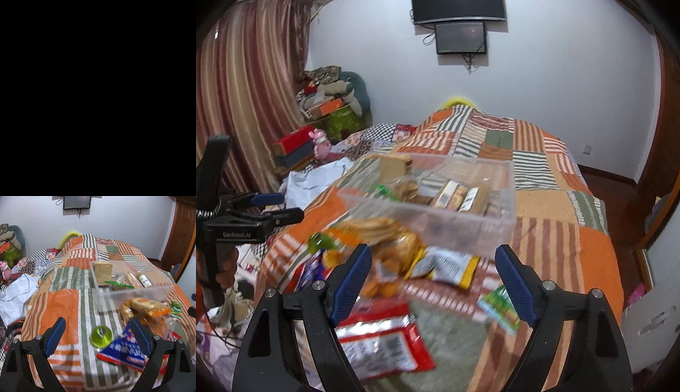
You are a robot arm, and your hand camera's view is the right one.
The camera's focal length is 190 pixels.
- Give the depth of the spot at pixel <418, 330> relative to the camera. [centimetres] Leave out the unit.
= 15.1
- Next: depth of the spot at pixel <301, 126> minus depth of the small green packet seen at <502, 307>. [centimetres] Leave out the unit.
= 121.9
- What is the depth value of the red packet seen at <384, 344> (centimetres)? Leave out the unit.
= 12.6
- Compute the depth of the spot at pixel <520, 328> in camera coordinates. [centimetres] Leave out the unit.
= 14.8
